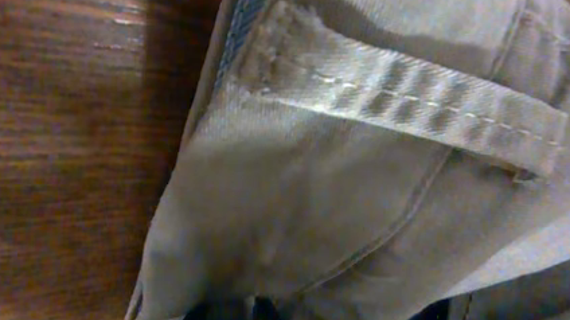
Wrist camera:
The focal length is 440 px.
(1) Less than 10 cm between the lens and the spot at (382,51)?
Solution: yes
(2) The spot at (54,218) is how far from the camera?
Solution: 6.1 cm
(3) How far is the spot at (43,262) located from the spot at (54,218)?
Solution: 0.9 cm
